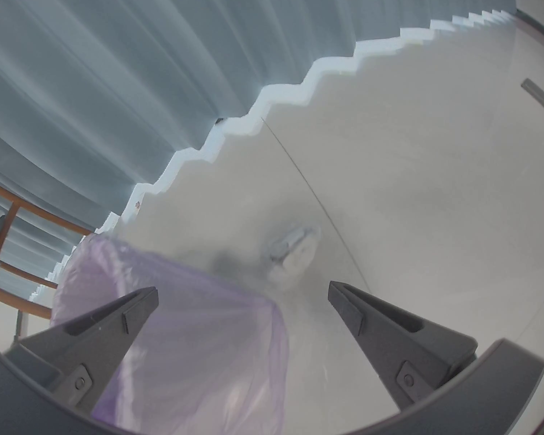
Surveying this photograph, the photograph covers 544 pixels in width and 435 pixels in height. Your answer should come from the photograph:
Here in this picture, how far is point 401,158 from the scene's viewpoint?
0.964 ft

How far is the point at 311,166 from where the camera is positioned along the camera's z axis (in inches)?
14.28

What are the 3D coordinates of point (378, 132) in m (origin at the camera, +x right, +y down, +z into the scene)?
(0.217, -0.163, 0.328)

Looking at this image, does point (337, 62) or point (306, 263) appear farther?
point (337, 62)

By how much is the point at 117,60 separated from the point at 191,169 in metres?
0.364

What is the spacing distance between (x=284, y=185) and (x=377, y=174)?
0.575ft

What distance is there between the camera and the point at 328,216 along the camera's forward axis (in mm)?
321

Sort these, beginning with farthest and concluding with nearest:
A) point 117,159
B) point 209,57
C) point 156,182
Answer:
point 156,182
point 117,159
point 209,57

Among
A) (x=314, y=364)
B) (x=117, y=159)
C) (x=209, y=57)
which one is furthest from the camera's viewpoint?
(x=117, y=159)

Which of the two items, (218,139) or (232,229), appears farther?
(218,139)

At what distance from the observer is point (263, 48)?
39.3 cm

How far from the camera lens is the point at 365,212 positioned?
0.959 ft

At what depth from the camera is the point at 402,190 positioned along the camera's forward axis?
0.276 m

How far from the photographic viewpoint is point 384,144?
316 millimetres

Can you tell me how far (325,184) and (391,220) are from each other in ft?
0.424

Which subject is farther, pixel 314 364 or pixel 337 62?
pixel 337 62

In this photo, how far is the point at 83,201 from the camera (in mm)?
491

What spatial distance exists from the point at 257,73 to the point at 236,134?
0.193 m

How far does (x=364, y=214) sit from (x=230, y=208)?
265mm

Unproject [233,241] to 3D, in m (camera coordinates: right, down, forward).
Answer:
(-0.077, 0.048, 0.370)

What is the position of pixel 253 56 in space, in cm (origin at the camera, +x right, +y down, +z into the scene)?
(-3.6, -42.9, 39.0)

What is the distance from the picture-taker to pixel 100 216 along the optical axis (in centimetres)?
57.4

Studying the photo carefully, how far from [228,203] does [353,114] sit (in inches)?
13.60
